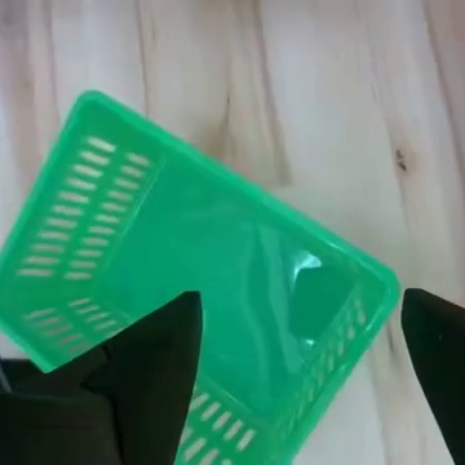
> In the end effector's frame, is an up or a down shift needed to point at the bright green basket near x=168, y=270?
down
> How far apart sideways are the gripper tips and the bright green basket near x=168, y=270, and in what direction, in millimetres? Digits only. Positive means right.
-60
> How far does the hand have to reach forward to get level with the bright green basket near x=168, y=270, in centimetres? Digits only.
10.5
